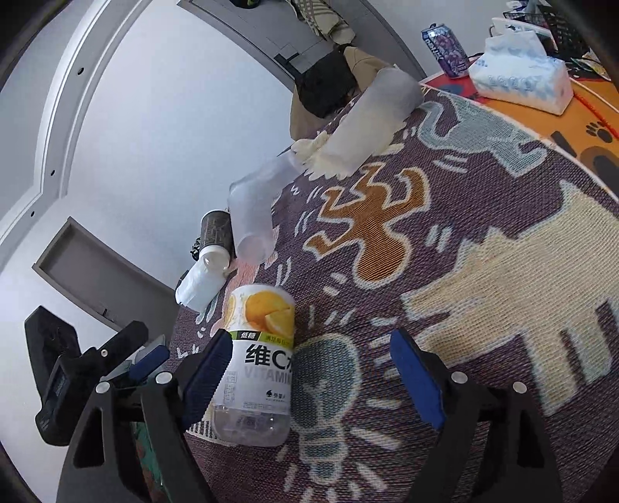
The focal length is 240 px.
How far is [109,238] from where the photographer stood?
84.05 inches

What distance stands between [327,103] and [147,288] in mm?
2710

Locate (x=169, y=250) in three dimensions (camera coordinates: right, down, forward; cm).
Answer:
(-158.0, -17.1, 234.4)

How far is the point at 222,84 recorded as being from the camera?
1250 mm

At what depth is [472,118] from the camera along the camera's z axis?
19.9 centimetres

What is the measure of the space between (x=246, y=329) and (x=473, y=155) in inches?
10.51

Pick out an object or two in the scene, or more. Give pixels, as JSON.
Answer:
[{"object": "tissue pack", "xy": [522, 77]}, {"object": "purple can", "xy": [444, 50]}]

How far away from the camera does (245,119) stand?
1472 millimetres

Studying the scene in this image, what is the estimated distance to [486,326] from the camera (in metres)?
0.110

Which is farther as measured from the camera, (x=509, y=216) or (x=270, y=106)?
(x=270, y=106)

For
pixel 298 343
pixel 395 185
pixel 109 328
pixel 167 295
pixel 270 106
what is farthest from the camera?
pixel 167 295

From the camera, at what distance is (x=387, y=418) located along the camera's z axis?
12.3 cm

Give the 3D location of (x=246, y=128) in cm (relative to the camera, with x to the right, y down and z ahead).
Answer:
(-47.4, -102.7, 152.4)

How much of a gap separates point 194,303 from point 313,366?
0.302 m

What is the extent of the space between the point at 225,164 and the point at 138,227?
1.302m

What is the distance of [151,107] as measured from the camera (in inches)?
49.79

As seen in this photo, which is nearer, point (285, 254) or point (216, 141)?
point (285, 254)

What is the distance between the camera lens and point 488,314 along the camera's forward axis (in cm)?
11.3
